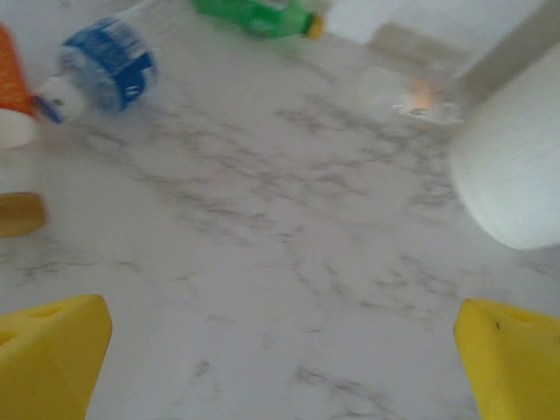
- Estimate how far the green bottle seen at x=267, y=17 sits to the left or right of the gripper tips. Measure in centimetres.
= 2.1 to the left
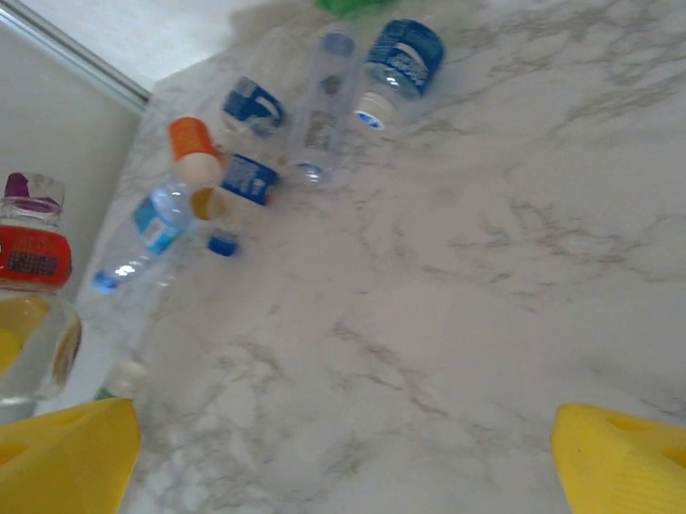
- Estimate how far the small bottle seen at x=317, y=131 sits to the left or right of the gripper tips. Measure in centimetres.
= 2.9 to the left
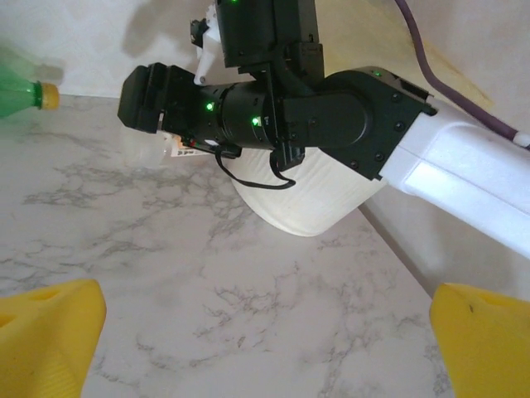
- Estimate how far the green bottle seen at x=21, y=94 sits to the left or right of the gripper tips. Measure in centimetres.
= 26.9 to the left
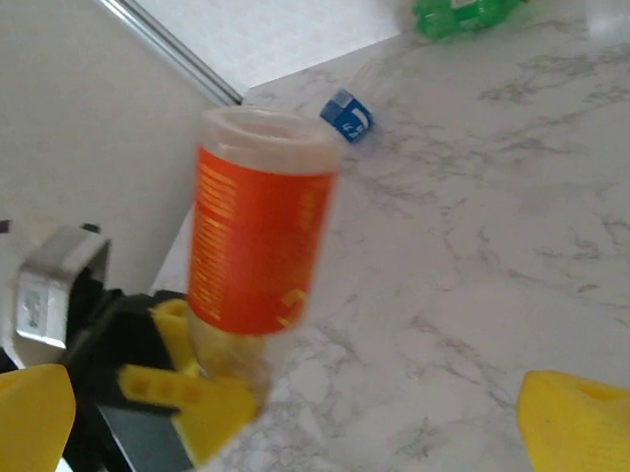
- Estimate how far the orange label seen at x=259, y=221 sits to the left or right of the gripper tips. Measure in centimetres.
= 1.3 to the left
